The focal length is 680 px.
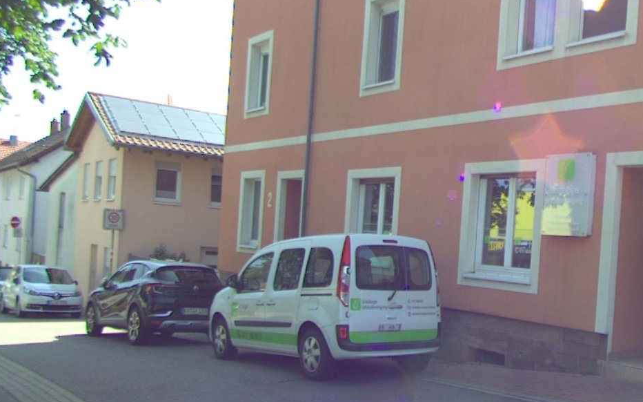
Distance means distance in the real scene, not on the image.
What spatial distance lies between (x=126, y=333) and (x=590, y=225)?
8.96 meters

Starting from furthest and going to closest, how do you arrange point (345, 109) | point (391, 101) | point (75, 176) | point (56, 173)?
point (56, 173)
point (75, 176)
point (345, 109)
point (391, 101)

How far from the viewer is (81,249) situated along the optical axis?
2576 centimetres

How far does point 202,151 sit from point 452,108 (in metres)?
8.38

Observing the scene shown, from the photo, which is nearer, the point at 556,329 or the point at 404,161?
the point at 556,329

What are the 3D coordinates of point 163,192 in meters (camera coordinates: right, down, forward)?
(-5.37, -0.26, 24.82)

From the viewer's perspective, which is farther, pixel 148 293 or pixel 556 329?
pixel 148 293

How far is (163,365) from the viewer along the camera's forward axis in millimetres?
10091

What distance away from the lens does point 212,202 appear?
1604 centimetres

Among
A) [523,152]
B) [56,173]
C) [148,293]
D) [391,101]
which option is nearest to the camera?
[523,152]

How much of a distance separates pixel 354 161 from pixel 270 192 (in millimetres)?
3487

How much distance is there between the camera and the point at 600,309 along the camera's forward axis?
7.70m

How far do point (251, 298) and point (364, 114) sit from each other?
13.4 ft

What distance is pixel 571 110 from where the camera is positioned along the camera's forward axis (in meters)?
7.85

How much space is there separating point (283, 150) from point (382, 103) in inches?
120

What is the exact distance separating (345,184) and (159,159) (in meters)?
13.7

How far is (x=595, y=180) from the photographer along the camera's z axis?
7651 mm

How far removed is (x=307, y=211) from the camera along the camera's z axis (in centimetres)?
1263

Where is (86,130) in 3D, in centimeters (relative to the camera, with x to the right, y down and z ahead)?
(-741, -213, 2347)

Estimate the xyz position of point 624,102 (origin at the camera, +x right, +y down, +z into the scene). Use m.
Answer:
(3.33, -1.05, 7.24)

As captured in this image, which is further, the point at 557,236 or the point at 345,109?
the point at 345,109

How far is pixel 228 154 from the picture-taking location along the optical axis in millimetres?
15497

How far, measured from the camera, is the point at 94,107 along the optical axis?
25.1 meters
